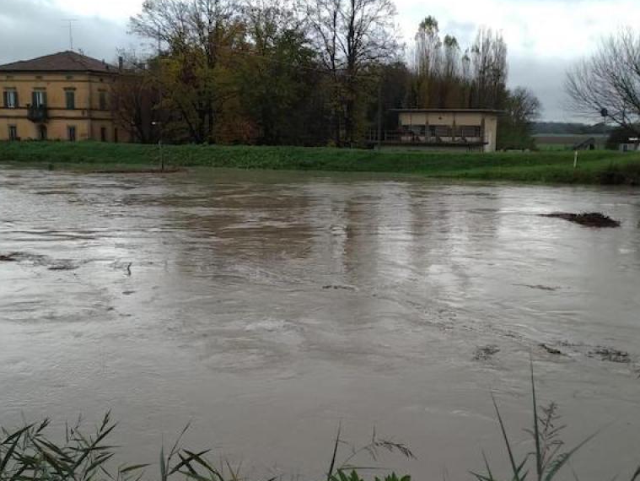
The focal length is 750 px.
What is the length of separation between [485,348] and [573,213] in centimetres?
1494

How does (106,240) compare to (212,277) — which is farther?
(106,240)

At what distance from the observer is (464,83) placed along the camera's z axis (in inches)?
3057

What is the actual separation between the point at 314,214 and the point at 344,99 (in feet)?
129

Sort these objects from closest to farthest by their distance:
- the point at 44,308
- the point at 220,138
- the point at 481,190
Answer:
the point at 44,308 < the point at 481,190 < the point at 220,138

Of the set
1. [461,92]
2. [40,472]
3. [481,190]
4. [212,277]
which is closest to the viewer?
[40,472]

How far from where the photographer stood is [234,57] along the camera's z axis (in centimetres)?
5862

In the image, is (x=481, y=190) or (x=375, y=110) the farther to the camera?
(x=375, y=110)

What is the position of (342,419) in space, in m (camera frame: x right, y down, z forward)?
(0.16, 1.30, 5.35)

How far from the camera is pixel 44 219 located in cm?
1776

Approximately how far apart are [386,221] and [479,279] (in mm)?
7763

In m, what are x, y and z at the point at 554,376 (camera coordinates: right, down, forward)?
(2.02, 1.17, 6.37)

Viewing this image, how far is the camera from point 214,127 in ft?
206

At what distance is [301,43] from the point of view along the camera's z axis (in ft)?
196

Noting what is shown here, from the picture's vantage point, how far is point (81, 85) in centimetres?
7544

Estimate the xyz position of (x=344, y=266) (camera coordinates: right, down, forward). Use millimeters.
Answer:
(385, 407, 11734)

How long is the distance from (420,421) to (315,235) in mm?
10394

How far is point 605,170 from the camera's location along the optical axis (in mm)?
35677

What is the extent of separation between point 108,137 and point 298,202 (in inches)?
2287

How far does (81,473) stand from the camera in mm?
4025

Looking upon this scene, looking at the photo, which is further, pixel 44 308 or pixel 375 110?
pixel 375 110

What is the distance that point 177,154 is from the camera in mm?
53533

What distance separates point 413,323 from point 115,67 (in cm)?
7807
